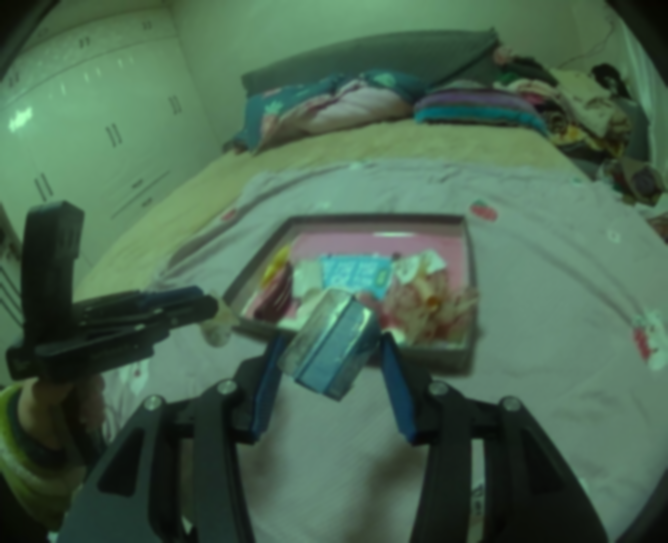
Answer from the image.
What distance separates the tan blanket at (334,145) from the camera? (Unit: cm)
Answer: about 94.8cm
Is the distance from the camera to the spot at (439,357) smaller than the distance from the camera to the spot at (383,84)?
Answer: yes
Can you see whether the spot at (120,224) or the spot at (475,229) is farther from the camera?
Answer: the spot at (120,224)
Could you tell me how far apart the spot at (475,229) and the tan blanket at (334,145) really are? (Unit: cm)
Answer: about 77.1cm
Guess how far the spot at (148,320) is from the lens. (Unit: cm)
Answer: about 12.7cm
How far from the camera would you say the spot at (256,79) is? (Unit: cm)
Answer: about 176.8cm
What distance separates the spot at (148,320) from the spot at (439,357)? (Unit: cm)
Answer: about 23.1cm
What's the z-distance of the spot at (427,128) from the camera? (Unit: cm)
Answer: about 88.0cm
